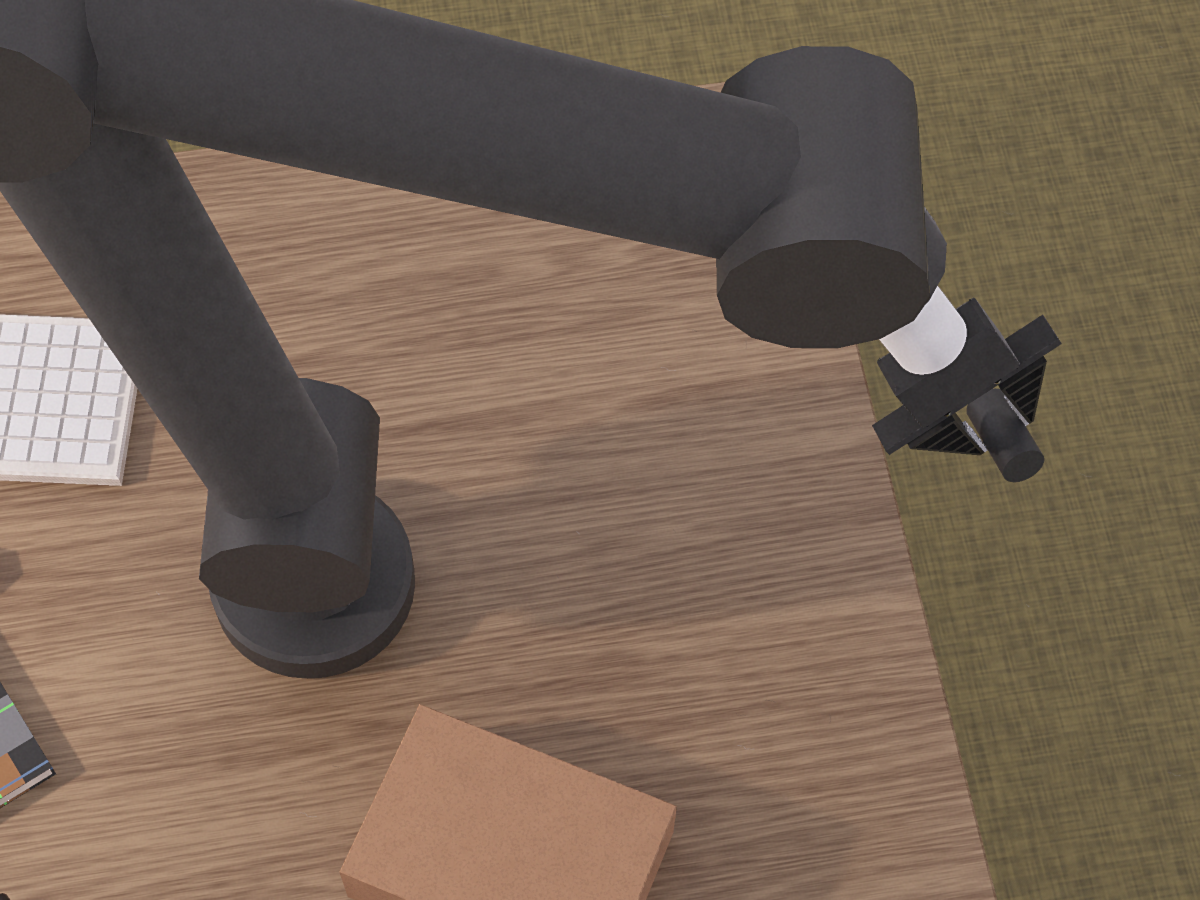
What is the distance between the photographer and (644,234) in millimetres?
1064

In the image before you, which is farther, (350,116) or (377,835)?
(377,835)

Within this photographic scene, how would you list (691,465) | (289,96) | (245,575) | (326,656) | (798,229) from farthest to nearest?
(691,465) → (326,656) → (245,575) → (798,229) → (289,96)

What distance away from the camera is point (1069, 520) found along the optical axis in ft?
7.807

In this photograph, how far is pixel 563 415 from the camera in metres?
1.576

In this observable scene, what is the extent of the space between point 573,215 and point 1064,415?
149.5cm

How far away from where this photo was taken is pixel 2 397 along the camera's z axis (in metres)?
1.559

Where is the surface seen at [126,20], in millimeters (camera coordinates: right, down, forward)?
(-203, -184, 934)

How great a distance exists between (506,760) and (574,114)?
521mm

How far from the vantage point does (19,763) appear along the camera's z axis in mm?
1436

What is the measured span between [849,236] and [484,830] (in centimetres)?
51.4

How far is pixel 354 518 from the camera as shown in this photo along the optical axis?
4.422ft

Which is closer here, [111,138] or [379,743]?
[111,138]

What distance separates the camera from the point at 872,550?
1529 mm

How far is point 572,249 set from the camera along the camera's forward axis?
1641mm

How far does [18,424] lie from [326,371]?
0.727 ft

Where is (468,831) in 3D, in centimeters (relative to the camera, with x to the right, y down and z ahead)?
(-8.3, 24.1, 137.3)
